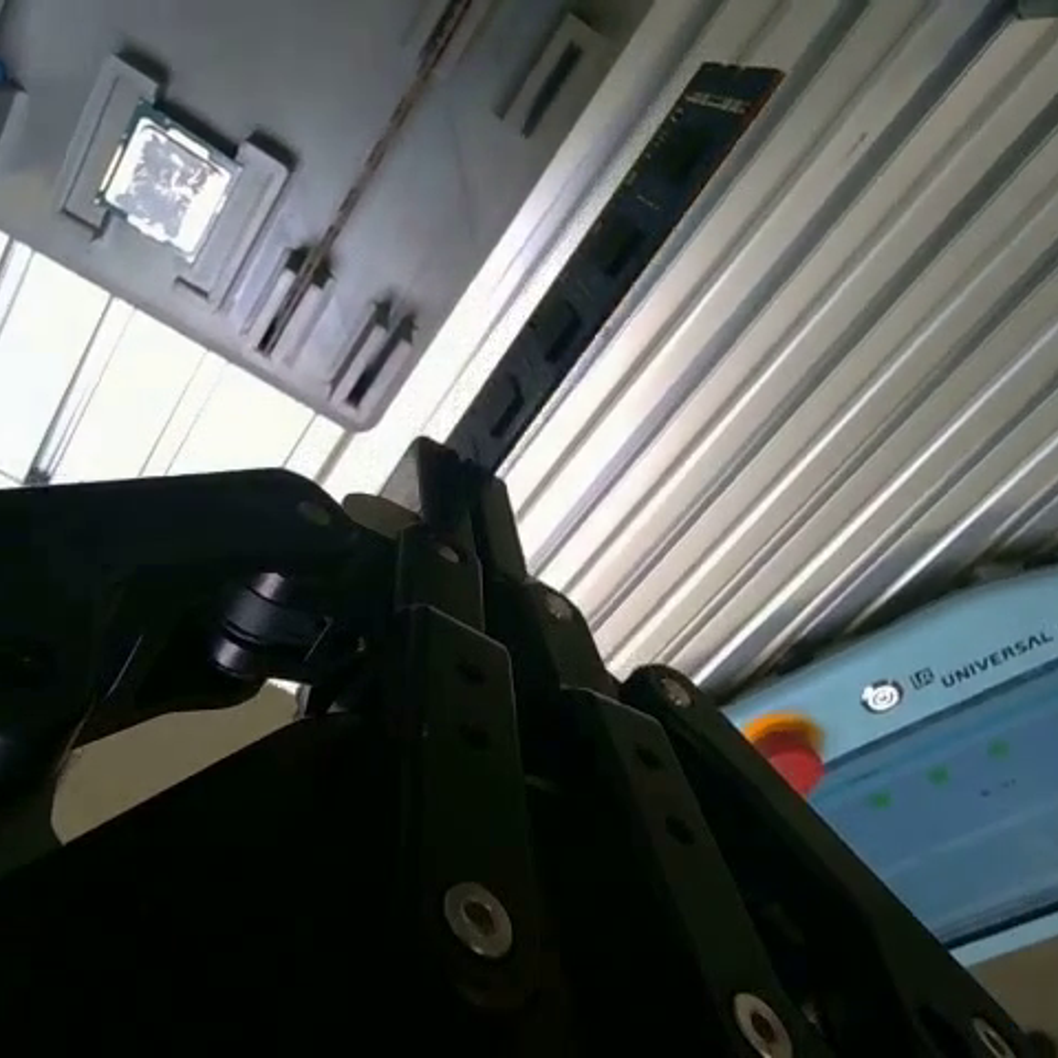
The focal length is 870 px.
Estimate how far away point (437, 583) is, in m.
0.11
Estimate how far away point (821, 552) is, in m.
0.38
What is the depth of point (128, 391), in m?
0.34
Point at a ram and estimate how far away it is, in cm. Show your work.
Pixel: (605, 252)
Edge pixels: (467, 456), (745, 67)
Apparent size = sqrt((745 - 467)**2 + (456 - 67)**2) = 478 px
True size ~ 7.5 cm
Depth = focal length * true size / apparent size = 870 * 7.5 / 478 = 13.7 cm
